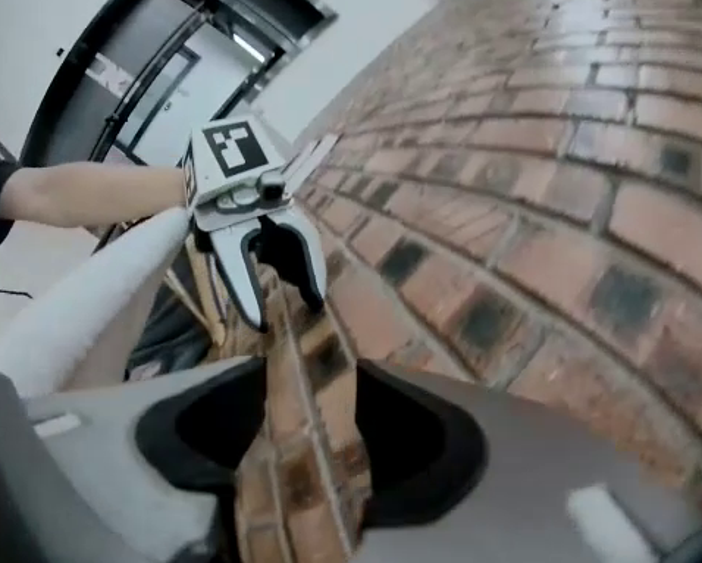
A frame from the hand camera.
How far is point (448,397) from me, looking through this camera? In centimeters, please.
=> roughly 6 centimeters
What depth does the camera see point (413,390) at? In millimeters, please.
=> roughly 71 millimeters
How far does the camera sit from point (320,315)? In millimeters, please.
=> roughly 219 millimeters
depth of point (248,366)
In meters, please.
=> roughly 0.08 meters
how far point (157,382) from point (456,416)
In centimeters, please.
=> roughly 9 centimeters
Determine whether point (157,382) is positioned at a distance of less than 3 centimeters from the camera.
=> no
